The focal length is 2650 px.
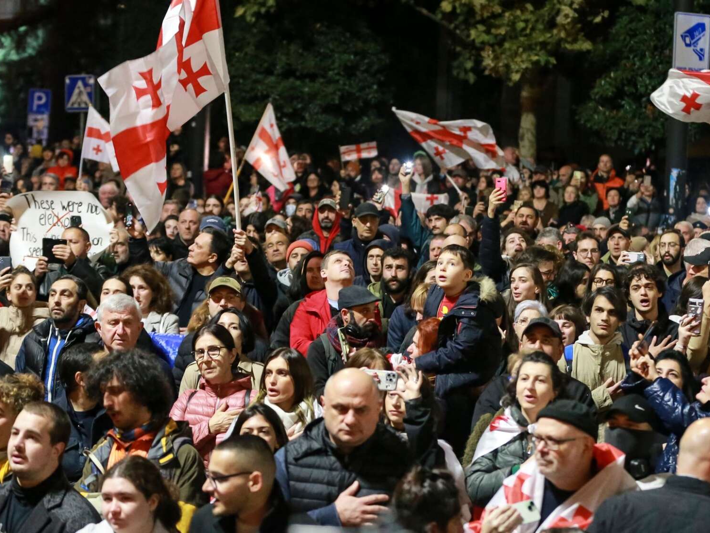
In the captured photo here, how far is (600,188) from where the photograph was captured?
3645cm

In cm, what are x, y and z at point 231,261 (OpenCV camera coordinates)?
(-93, -3, 1990)

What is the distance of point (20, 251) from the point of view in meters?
23.9

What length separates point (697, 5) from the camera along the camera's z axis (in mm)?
38997

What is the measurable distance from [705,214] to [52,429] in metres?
22.4

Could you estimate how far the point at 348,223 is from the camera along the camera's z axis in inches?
1046

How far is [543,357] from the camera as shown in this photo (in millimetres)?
12540

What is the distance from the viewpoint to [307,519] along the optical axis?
10.4 meters

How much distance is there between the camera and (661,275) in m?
18.6

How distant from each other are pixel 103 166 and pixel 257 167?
12.4 metres

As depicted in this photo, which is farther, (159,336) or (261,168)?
(261,168)

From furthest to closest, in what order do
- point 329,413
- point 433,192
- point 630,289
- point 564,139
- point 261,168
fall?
1. point 564,139
2. point 433,192
3. point 261,168
4. point 630,289
5. point 329,413

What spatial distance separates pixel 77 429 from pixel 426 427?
327 cm

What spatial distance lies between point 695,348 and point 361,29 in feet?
109

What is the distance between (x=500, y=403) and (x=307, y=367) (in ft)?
3.57

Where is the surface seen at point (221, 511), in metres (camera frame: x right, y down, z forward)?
(-0.51, 0.94, 10.22)

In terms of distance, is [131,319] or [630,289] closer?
[131,319]

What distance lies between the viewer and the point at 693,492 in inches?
387

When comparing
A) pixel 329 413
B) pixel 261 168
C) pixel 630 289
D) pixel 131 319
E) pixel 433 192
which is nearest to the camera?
pixel 329 413

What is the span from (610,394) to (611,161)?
967 inches

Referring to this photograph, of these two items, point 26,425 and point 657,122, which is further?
point 657,122

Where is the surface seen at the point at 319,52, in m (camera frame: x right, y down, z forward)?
(-0.65, -3.91, 48.43)

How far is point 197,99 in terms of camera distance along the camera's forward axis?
66.5 feet
